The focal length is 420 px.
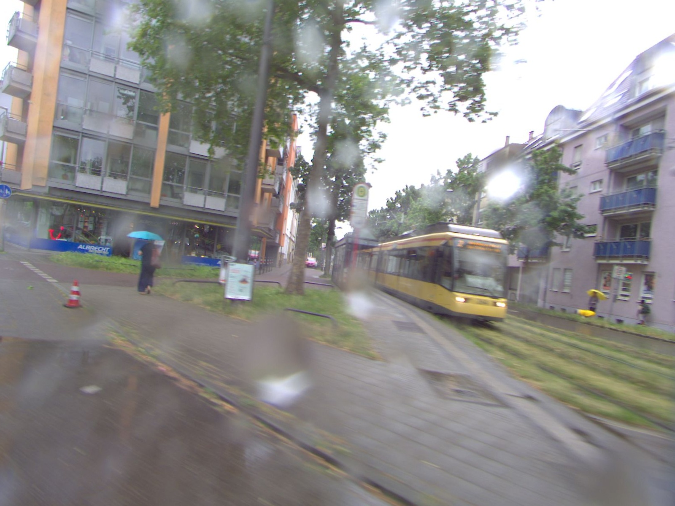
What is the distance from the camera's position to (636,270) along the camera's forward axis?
22686mm

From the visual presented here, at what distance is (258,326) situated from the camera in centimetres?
869

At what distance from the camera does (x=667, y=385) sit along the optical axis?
304 inches

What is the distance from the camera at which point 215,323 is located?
8.44m

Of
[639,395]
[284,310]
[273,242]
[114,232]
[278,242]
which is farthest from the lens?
[278,242]

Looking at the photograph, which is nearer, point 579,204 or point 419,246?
point 419,246

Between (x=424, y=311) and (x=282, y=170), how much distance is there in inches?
1000

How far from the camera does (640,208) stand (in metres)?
22.4

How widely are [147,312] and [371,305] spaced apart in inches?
283

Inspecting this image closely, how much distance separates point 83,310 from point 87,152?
55.9 ft

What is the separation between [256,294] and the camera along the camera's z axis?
12.6 metres

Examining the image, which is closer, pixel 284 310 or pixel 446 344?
pixel 446 344

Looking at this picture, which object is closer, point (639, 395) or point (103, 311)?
point (639, 395)

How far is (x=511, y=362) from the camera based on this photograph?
7916mm

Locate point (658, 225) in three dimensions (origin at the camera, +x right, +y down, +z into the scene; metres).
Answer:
(16.44, -1.33, 21.69)

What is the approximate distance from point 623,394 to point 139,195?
21.8 metres

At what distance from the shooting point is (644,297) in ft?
72.4

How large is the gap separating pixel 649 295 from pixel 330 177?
20545 mm

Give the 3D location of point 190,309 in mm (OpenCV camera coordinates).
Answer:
(-3499, 1296, 9774)

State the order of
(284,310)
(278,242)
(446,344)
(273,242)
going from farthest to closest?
1. (278,242)
2. (273,242)
3. (284,310)
4. (446,344)

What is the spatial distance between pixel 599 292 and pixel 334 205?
17362mm

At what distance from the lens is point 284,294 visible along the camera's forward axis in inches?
505

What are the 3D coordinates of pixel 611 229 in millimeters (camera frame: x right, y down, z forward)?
(16409, -1367, 25325)
